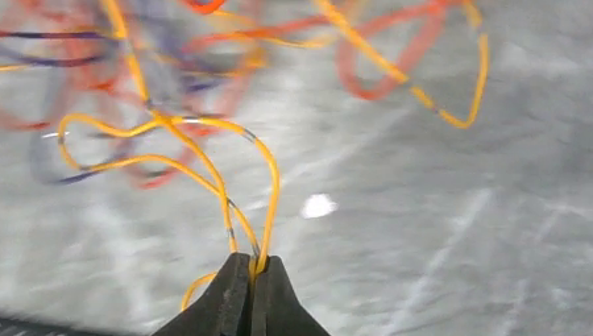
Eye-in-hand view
Distance from camera to the point at (x=256, y=274): does it exceed 5 cm? Return a boolean. true
Give the depth of the point at (x=476, y=262) relative to the camera. Report lengths in cm. Roughly is fine. 21
What depth would a depth sensor at the camera report for the point at (x=66, y=214), in cm? Roughly is fine. 23
checking depth order, the point at (x=560, y=1) or the point at (x=343, y=194) nearer the camera? point at (x=560, y=1)
Please verify whether the lens is less than 10 cm from the point at (x=497, y=322). Return a boolean. false
Give me the depth of the point at (x=142, y=53). Report lengths in cm. Roughly is fine. 20
